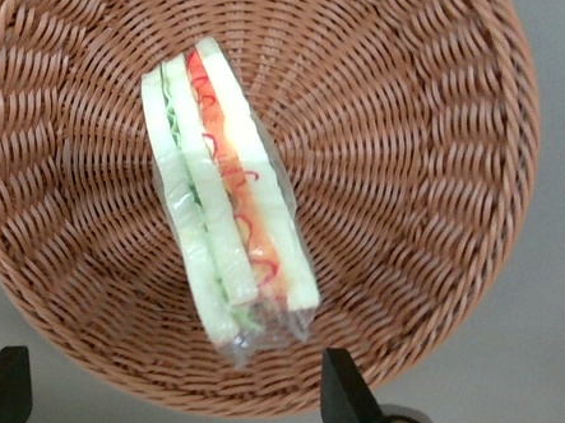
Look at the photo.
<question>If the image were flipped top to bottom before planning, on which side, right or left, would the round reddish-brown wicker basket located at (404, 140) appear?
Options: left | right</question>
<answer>right</answer>
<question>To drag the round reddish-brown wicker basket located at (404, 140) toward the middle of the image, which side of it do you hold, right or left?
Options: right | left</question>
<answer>left</answer>
